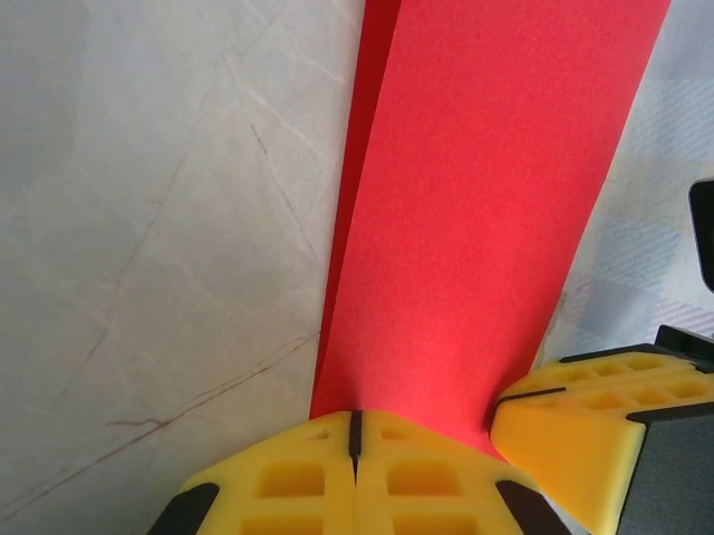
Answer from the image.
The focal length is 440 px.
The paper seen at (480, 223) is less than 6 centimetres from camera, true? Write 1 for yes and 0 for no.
0

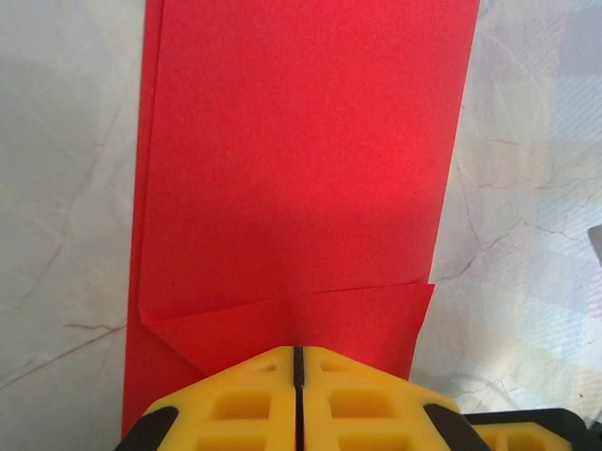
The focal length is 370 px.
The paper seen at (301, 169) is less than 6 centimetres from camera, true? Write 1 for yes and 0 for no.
0

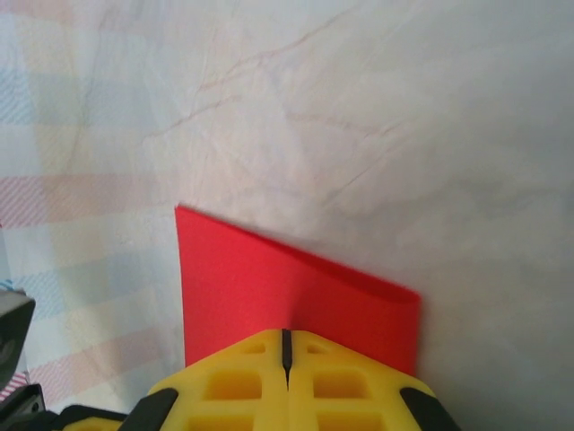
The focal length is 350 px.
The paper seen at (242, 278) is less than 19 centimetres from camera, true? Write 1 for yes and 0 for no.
1

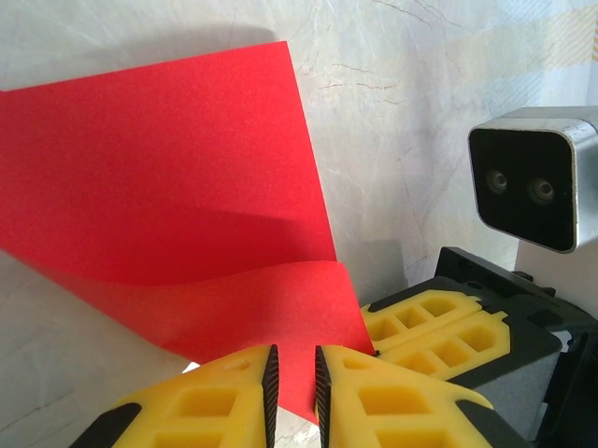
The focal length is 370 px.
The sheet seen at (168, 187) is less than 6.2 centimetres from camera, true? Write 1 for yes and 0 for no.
0

